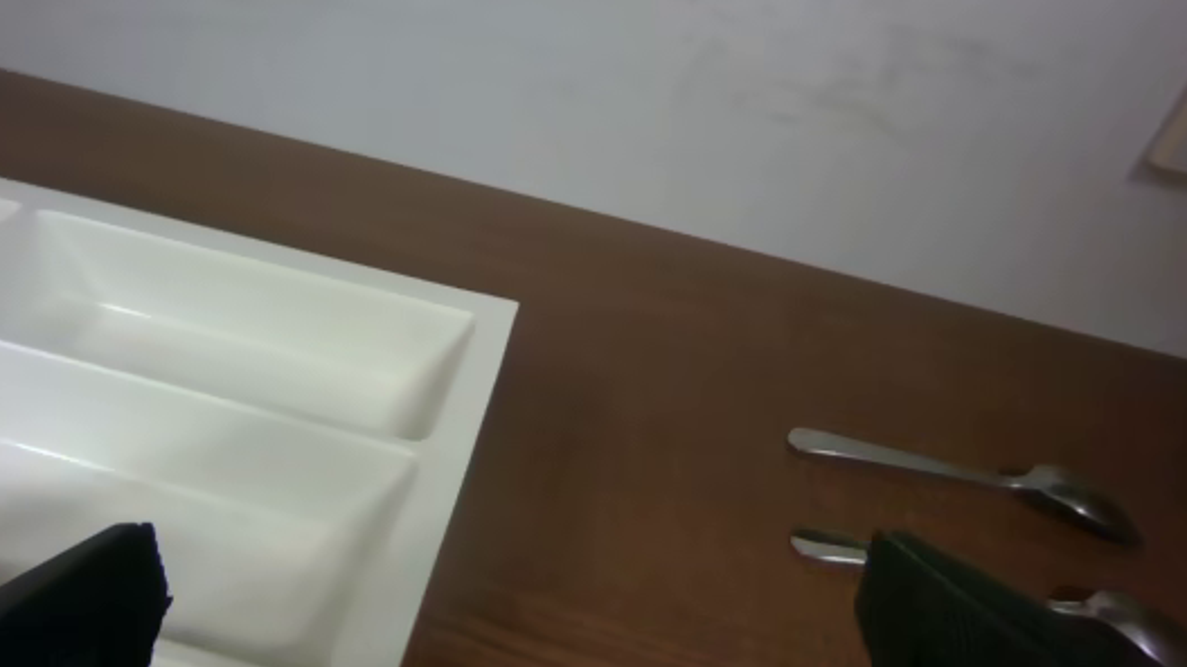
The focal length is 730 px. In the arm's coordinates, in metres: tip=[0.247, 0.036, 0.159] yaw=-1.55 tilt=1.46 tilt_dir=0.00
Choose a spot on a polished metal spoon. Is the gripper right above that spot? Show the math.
Polished metal spoon: at (1043, 485)
Spot straight below the gripper: below the image
Error right in the image ≈ 0.322 m
Error up in the image ≈ 0.223 m
Image right, in the arm's axes = (cos(yaw), sin(yaw)) = (cos(-1.55), sin(-1.55)) = (0.021, -1.000)
Image up, in the arm's axes = (-sin(yaw), cos(yaw)) = (1.000, 0.021)
Move = error right × image right + error up × image up = 0.322 × (0.021, -1.000) + 0.223 × (1.000, 0.021) = (0.230, -0.317) m
Target = tip + move = (0.247, 0.036) + (0.230, -0.317) = (0.477, -0.281) m
Distance to move = √(0.230² + (-0.317)²) = 0.392 m
Lined up (within 0.02 m)? 0.392 ≥ 0.02, so no
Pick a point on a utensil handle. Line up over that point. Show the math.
Utensil handle: at (814, 442)
Spot straight below the gripper: below the image
Error right in the image ≈ 0.198 m
Error up in the image ≈ 0.241 m
Image right, in the arm's axes = (cos(yaw), sin(yaw)) = (cos(-1.55), sin(-1.55)) = (0.021, -1.000)
Image up, in the arm's axes = (-sin(yaw), cos(yaw)) = (1.000, 0.021)
Move = error right × image right + error up × image up = 0.198 × (0.021, -1.000) + 0.241 × (1.000, 0.021) = (0.245, -0.193) m
Target = tip + move = (0.247, 0.036) + (0.245, -0.193) = (0.492, -0.157) m
Distance to move = √(0.245² + (-0.193)²) = 0.312 m
Already lined up (within 0.02 m)? 0.312 ≥ 0.02, so no
